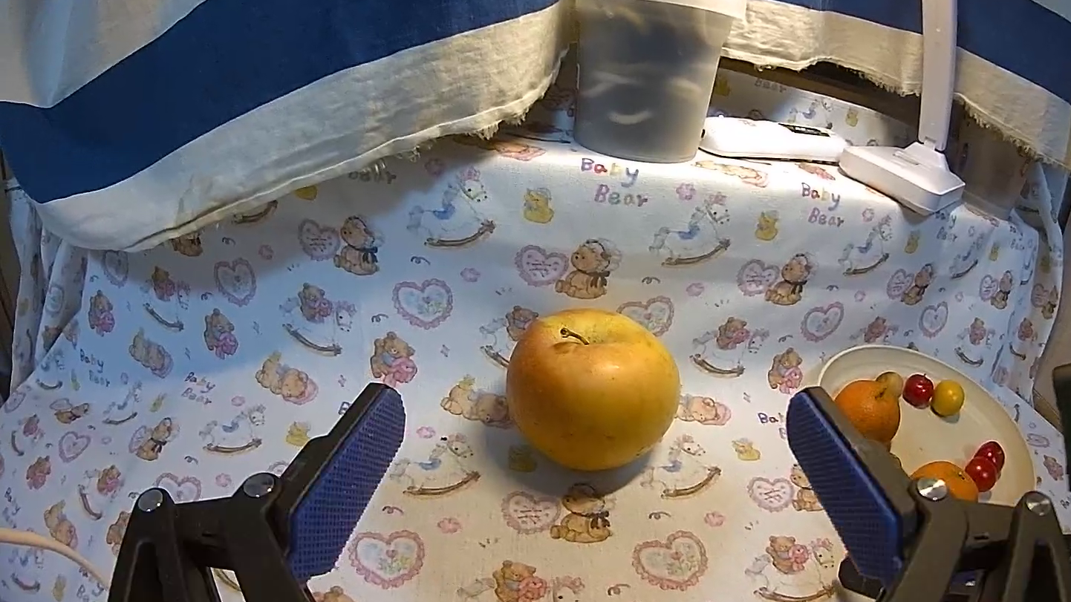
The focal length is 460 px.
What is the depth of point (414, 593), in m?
0.145
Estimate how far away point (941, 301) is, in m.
0.306
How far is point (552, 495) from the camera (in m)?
0.209
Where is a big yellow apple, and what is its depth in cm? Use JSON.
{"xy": [592, 381], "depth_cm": 19.5}
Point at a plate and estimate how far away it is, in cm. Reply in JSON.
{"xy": [926, 439], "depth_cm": 24.2}
